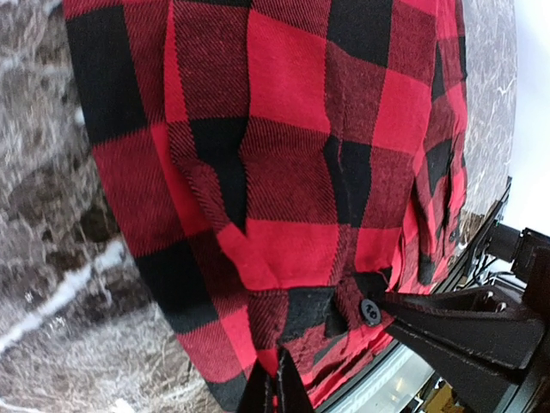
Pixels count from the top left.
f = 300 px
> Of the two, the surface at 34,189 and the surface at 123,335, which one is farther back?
The surface at 123,335.
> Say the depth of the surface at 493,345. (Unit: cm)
8cm.
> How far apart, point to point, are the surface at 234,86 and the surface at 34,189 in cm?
7cm.
